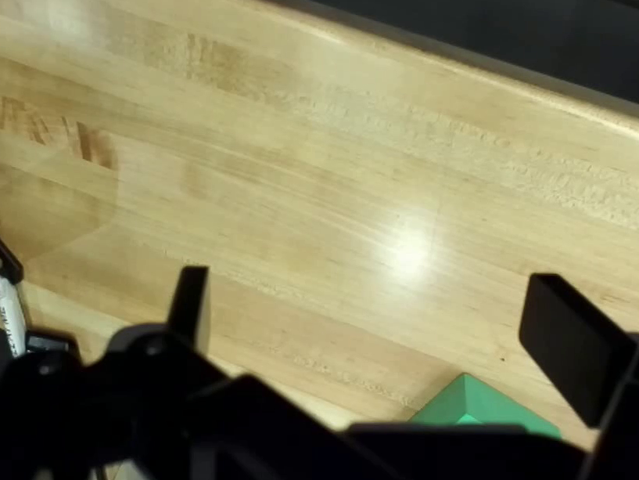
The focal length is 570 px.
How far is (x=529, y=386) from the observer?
392mm

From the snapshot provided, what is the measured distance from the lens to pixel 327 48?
30.3cm

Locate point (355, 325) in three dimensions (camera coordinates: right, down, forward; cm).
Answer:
(2.4, 5.8, 39.5)

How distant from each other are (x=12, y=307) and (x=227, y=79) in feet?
0.886

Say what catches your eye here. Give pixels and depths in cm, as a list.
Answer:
- green block [493, 406]: 38.3 cm

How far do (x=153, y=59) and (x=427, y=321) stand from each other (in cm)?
23.5

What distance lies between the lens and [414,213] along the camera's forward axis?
0.344m

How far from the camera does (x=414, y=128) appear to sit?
317 millimetres

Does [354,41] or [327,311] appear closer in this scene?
[354,41]

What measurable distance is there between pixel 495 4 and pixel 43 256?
99.7cm

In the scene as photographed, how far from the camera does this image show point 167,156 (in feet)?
1.167

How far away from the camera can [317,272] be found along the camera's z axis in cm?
37.9

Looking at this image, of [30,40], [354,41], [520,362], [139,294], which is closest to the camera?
[354,41]

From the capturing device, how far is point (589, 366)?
0.136 m

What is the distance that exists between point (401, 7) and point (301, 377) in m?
0.923

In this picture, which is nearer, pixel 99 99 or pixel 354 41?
pixel 354 41

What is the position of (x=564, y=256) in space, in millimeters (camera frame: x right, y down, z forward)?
(137, 9, 339)

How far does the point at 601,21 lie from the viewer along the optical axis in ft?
3.647
